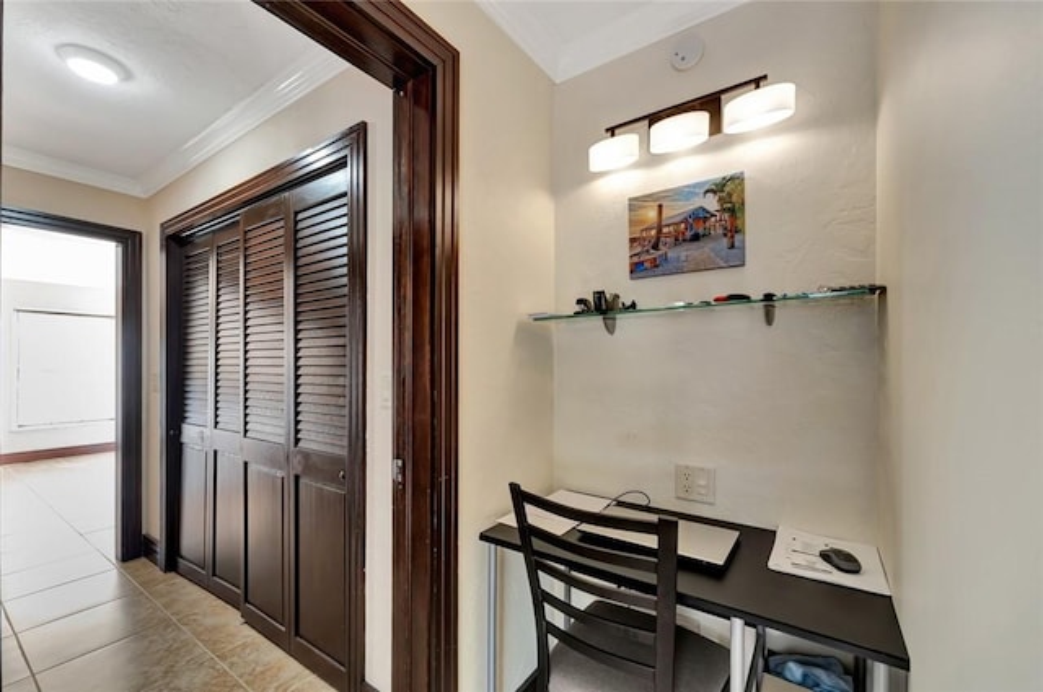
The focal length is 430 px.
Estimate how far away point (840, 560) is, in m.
1.116
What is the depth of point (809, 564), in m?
1.152
